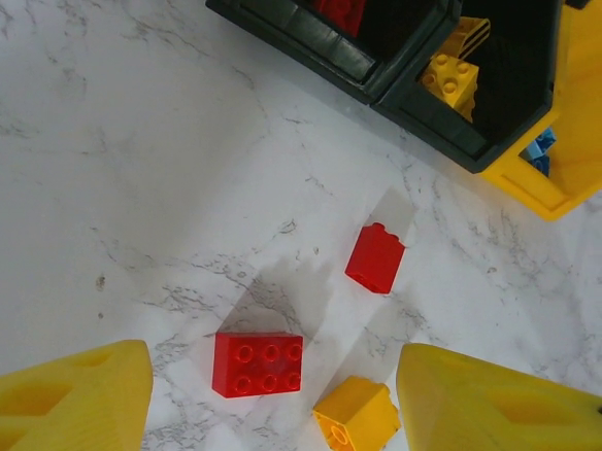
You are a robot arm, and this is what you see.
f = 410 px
Operator: To line the hand up with the red lego at (255,362), how far left or right, and how far up or down in mm?
Robot: 11 left and 94 down
Operator: In gripper-forward terms, how far away is the yellow lego at (358,419) from the tips in mm? Number only.
Robot: 87
Operator: Looking at the image, does the yellow lego at (358,419) sit to the right of the end effector? Write 1 for yes and 0 for no.
Robot: 1
Operator: I'd like the distance from the camera to the red lego at (255,362). Report lengths in mm. Number only.
Robot: 218
Operator: How much higher or lower than the tool line is the yellow lego at (358,419), as seen by the wrist camera in mm?
Robot: 139 down
